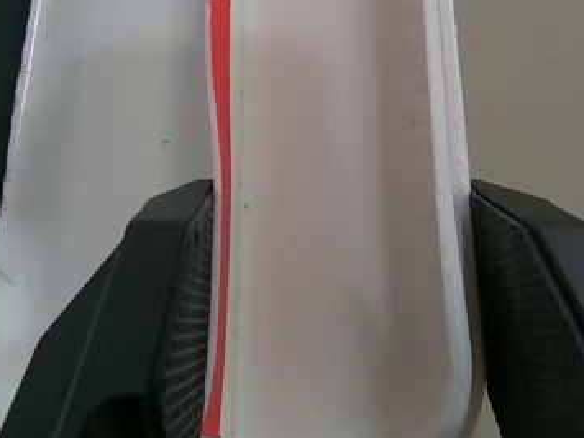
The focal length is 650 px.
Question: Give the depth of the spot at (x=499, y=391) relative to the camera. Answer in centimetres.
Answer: Around 8.4 cm

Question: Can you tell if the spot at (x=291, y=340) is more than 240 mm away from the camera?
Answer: No

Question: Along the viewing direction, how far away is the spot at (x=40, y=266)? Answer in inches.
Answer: Around 5.3 in

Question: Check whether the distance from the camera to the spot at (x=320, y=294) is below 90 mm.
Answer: No

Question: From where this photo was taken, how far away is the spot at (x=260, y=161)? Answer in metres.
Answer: Around 0.128 m

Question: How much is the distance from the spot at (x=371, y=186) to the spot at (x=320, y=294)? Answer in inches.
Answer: Around 0.9 in

